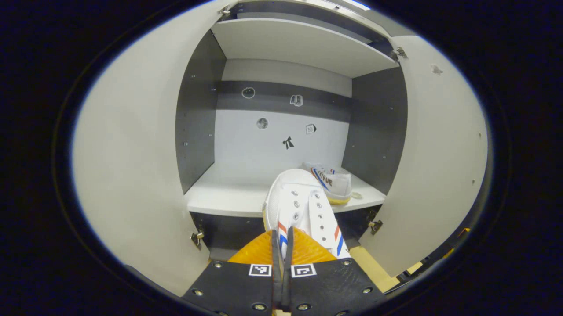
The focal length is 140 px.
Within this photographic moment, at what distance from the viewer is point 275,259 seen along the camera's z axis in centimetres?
7.1

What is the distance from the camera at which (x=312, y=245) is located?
0.088m

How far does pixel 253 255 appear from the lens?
75mm

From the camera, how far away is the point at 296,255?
7.6cm

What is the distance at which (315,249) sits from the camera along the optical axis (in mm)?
83
